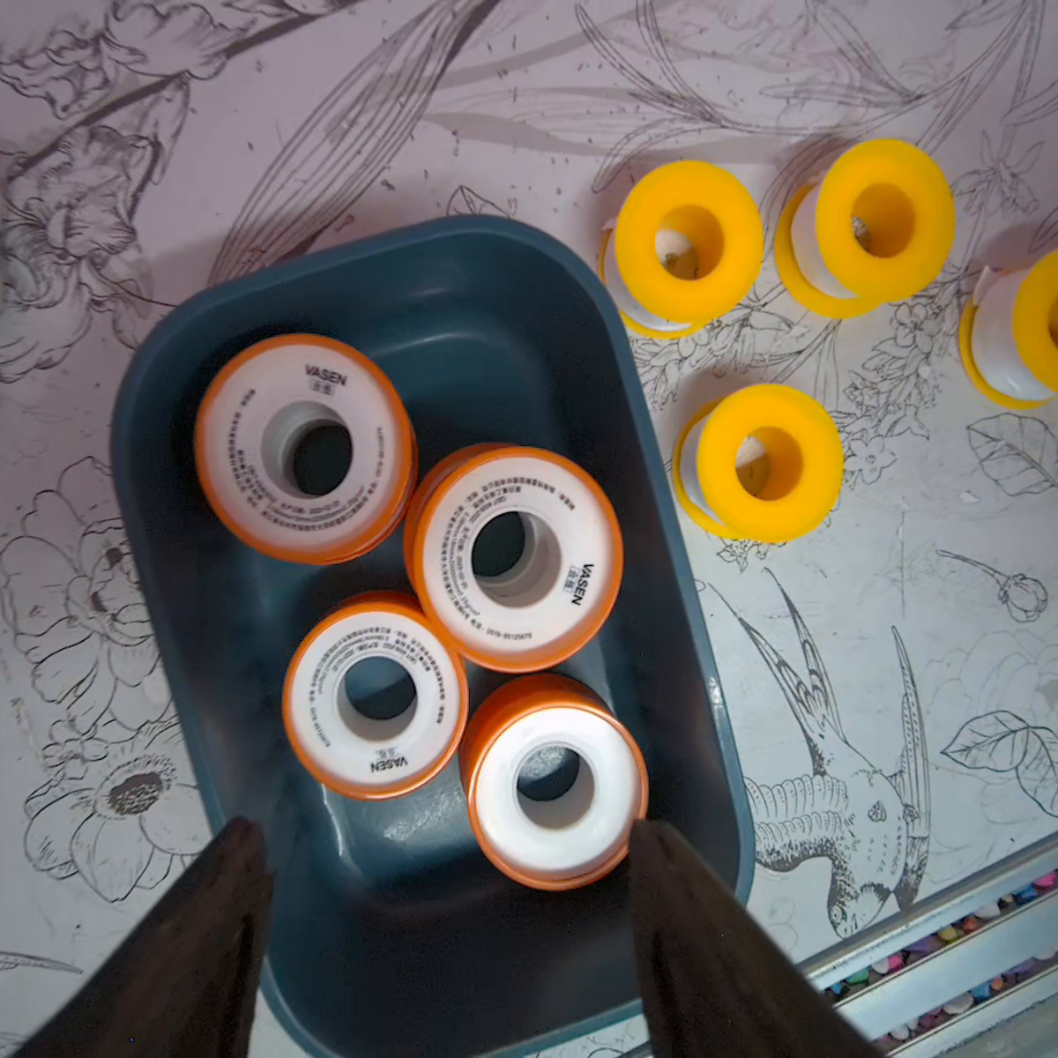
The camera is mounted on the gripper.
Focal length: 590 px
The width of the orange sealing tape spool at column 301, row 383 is 7 centimeters.
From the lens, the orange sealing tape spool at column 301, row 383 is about 20 centimeters away.
